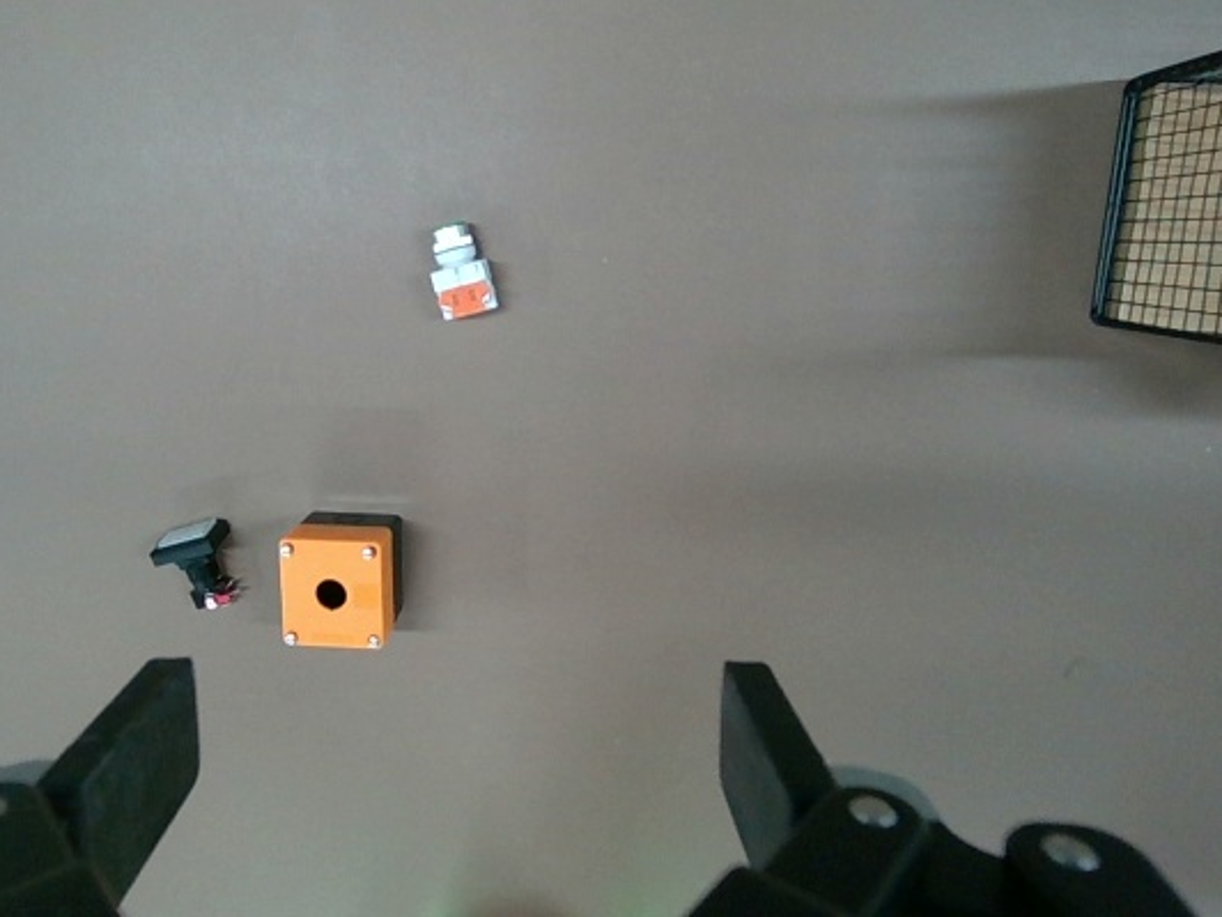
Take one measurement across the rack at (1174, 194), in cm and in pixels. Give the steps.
Real size ≈ 16.4 cm
Edge pixels: (1165, 67), (1165, 334)
Size in the image = 334 − 67 = 267 px
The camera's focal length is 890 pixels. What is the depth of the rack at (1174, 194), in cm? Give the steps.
Distance = focal length × real size / size in the image = 890 × 16.4 / 267 = 54.7 cm
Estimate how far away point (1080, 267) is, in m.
0.59
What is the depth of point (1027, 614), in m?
0.63
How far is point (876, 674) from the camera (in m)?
0.64
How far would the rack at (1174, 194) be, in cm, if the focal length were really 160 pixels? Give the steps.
Distance = focal length × real size / size in the image = 160 × 16.4 / 267 = 9.8 cm
